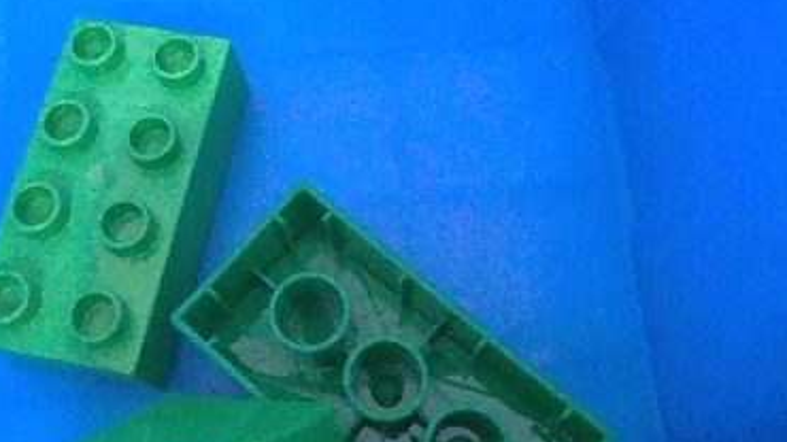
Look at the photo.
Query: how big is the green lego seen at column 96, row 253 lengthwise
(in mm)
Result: 62 millimeters
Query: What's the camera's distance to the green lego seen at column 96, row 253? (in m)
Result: 0.141 meters
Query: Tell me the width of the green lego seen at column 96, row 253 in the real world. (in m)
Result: 0.034 meters
